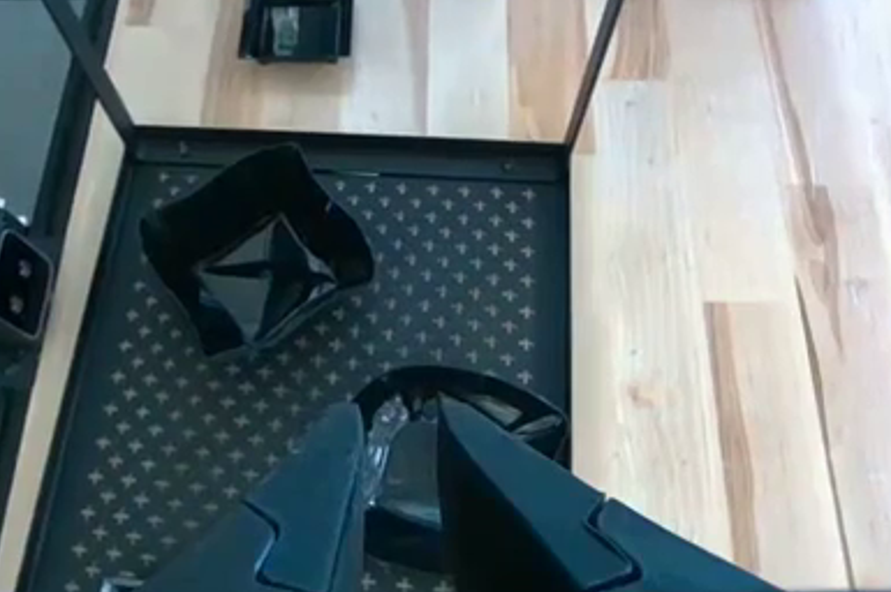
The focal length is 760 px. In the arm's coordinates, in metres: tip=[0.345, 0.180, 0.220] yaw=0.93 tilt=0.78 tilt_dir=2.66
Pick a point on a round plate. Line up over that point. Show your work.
Round plate: at (408, 461)
Going straight down, the gripper lands at: (452, 575)
Error right in the picture ≈ -0.016 m
Error up in the picture ≈ 0.044 m
Picture right, in the arm's axes = (cos(yaw), sin(yaw)) = (cos(0.93), sin(0.93)) = (0.598, 0.802)
Picture up, in the arm's axes = (-sin(yaw), cos(yaw)) = (-0.802, 0.598)
Move = error right * picture right + error up * picture up = -0.016 * (0.598, 0.802) + 0.044 * (-0.802, 0.598) = (-0.045, 0.013) m
Goal = tip + move = (0.345, 0.180) + (-0.045, 0.013) = (0.300, 0.193) m
Length of the move = sqrt((-0.045)^2 + 0.013^2) = 0.047 m
Lined up before the move (within 0.02 m)? 0.047 >= 0.02, so no
